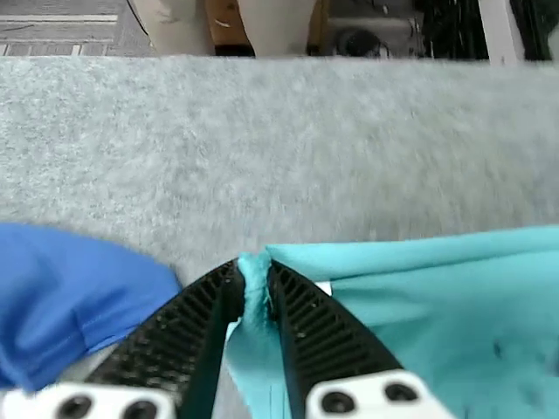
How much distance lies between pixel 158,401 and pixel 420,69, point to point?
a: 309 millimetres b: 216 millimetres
a
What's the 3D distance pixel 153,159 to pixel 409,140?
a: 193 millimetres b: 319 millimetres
a
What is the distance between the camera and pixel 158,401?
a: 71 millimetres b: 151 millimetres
a
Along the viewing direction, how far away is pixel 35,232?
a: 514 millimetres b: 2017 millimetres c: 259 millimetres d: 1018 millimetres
c
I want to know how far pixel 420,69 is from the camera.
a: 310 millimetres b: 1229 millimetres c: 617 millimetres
a
